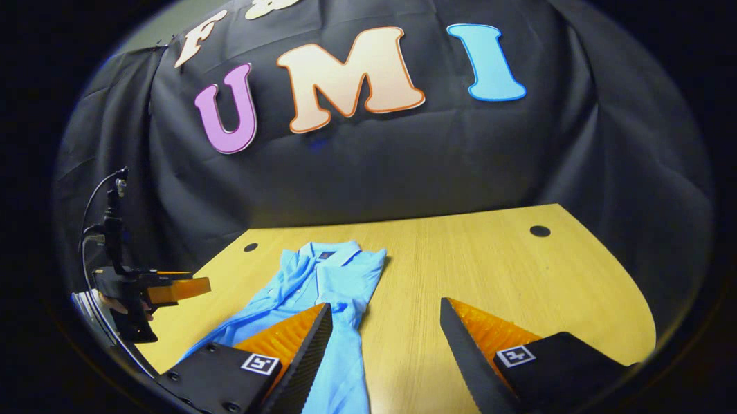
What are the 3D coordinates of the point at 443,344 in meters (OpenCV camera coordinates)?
(0.096, 0.207, 0.227)

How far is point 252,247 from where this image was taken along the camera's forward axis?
0.614 m

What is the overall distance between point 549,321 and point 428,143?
50.5 centimetres

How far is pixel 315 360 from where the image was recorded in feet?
0.296

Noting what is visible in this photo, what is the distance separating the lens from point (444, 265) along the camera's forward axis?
0.392 meters

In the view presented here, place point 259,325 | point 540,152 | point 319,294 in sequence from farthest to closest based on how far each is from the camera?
point 540,152 → point 319,294 → point 259,325

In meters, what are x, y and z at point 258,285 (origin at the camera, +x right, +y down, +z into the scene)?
(-0.251, 0.199, 0.427)

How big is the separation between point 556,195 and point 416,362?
68.3cm

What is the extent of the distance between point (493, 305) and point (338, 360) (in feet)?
0.795

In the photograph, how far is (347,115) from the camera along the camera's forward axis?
521 millimetres

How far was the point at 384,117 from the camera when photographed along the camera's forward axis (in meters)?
0.513

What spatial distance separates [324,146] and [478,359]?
58.9 cm

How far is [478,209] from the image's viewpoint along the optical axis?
0.577 meters

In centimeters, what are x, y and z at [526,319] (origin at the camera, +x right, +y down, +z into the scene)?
(22.2, 18.2, 21.4)

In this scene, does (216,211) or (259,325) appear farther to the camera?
(216,211)

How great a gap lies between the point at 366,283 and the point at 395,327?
0.130 m

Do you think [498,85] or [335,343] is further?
[498,85]

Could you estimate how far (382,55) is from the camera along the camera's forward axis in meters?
0.446

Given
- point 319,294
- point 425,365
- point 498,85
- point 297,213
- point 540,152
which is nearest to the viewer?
point 425,365

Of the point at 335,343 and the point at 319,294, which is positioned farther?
the point at 319,294

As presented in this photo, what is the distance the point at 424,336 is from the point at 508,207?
0.501 metres

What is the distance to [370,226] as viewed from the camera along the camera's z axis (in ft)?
2.053

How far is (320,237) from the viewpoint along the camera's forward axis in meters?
0.624
